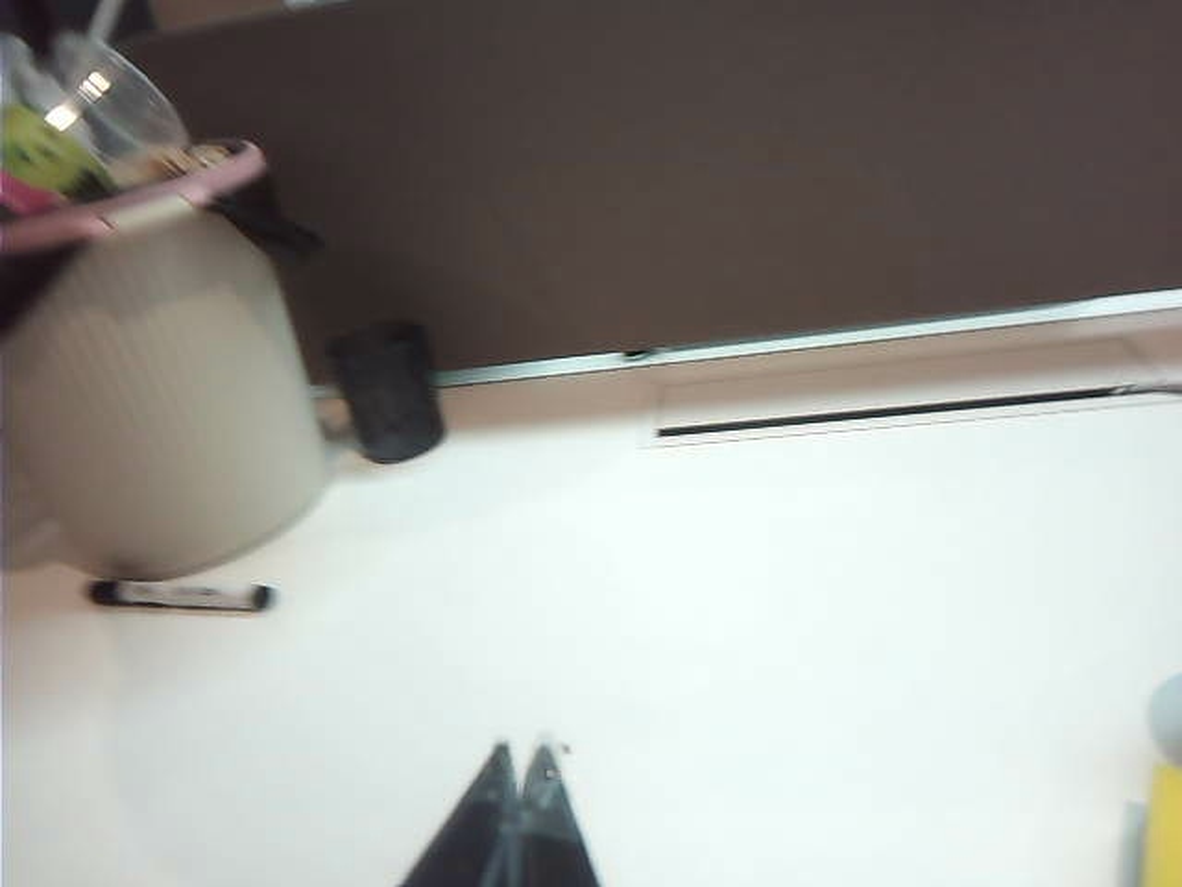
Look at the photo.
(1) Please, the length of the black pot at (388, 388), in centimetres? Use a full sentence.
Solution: The length of the black pot at (388, 388) is about 11.7 cm.
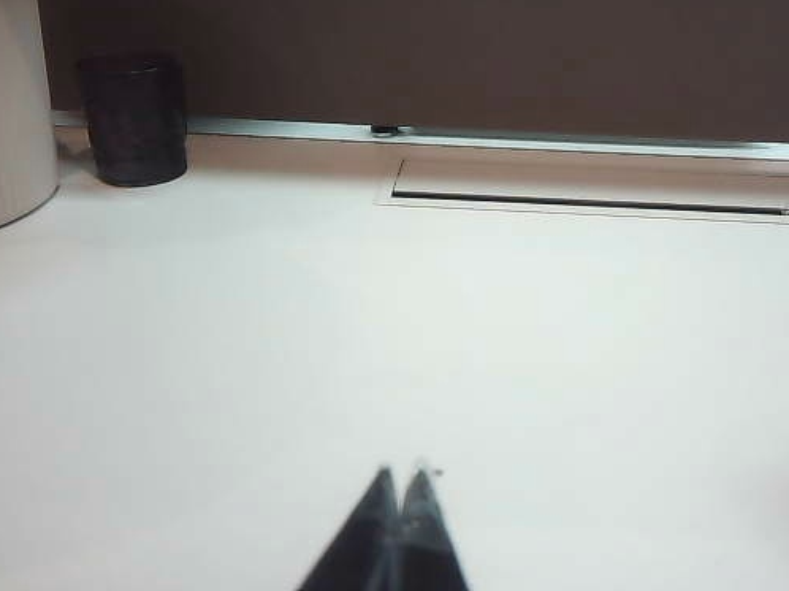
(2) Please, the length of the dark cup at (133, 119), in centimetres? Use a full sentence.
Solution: The length of the dark cup at (133, 119) is about 11.3 cm.
